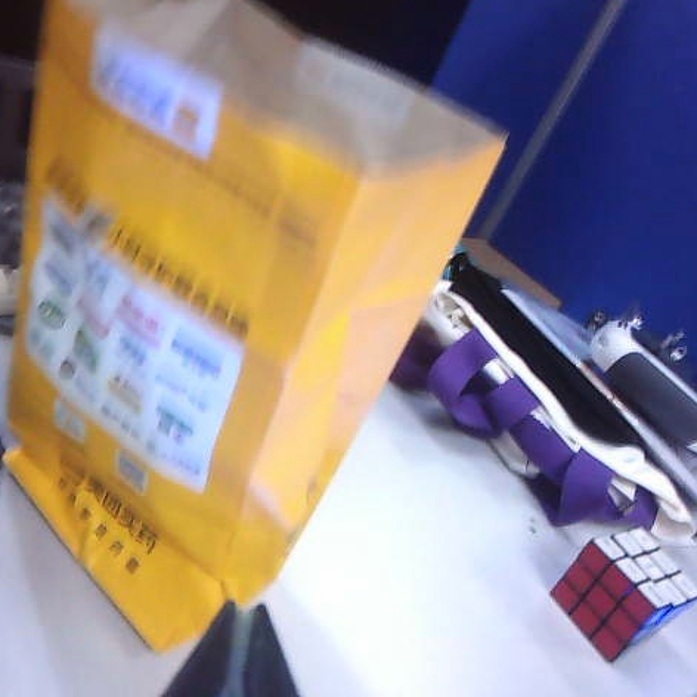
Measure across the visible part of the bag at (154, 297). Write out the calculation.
Actual size ≈ 16.8 cm
Opposite edges: (25, 232), (368, 407)
Apparent size = sqrt((368 - 25)^2 + (407 - 232)^2) = 385 px
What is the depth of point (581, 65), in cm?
88.0
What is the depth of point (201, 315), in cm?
24.3
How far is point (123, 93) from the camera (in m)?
0.225
